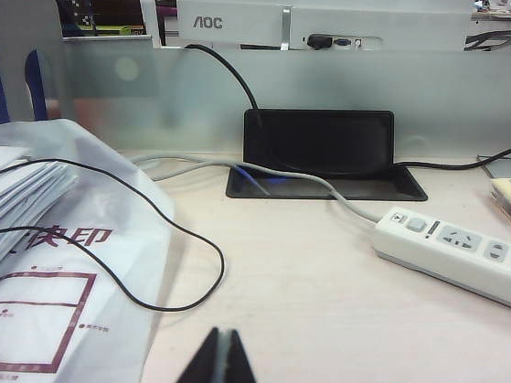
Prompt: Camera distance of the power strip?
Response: Approx. 360 mm

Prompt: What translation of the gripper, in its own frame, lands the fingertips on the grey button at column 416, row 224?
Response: 159 mm to the right, 171 mm down, 276 mm forward

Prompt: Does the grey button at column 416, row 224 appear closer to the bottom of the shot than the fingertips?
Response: No

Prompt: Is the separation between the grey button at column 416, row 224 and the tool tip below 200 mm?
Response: No

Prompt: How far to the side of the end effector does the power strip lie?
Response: 203 mm to the right

